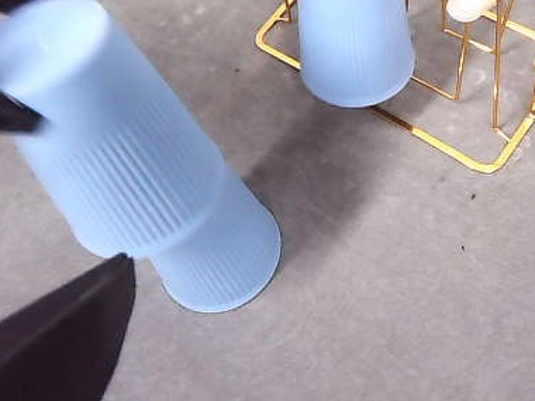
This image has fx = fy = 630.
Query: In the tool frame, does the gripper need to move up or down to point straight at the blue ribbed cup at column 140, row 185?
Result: down
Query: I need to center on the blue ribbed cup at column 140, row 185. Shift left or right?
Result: left
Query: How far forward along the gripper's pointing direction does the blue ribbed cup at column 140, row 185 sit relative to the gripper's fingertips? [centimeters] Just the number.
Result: 15.5
